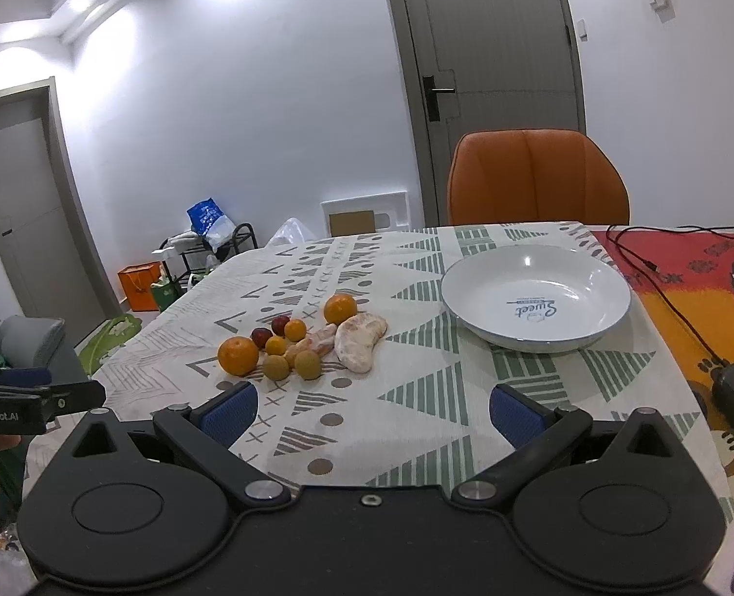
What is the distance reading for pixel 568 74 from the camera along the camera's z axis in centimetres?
130.2

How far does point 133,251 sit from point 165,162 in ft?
2.579

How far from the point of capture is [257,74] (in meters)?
1.590

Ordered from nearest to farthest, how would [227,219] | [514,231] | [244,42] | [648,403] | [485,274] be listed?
[648,403]
[485,274]
[514,231]
[244,42]
[227,219]

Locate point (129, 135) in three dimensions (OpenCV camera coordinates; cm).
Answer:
(-157.7, -107.7, 185.5)

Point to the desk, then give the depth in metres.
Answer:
(410, 391), 0.294 metres

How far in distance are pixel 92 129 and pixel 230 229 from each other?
147.7 cm

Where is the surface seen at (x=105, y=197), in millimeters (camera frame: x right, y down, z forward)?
(-1950, -745, 2116)

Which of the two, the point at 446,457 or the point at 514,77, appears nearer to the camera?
the point at 446,457

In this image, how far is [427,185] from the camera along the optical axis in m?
1.736

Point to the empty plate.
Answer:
[600,328]

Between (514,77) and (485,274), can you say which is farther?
(514,77)

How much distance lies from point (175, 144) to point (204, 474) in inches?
91.58

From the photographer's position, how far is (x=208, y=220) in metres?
1.901

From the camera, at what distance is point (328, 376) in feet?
1.083

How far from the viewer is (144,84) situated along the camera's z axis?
5.483 ft

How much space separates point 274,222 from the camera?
6.533 ft

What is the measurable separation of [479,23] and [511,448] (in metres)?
1.807

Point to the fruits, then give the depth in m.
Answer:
(303,347), 0.350 m

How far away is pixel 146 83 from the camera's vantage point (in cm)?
166.6
